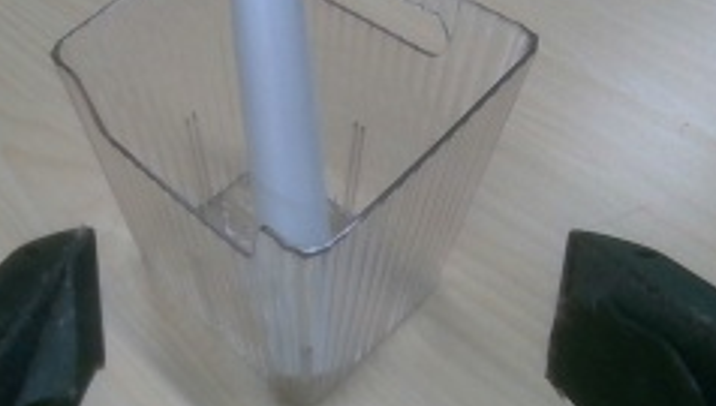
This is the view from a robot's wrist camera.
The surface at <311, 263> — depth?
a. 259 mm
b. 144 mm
b
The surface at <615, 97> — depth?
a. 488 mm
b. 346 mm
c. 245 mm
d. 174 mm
b
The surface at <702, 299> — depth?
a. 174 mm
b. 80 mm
b
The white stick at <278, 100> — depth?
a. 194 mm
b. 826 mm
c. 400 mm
a
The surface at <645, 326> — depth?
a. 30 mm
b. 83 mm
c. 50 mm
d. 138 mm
b
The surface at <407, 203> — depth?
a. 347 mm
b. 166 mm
b
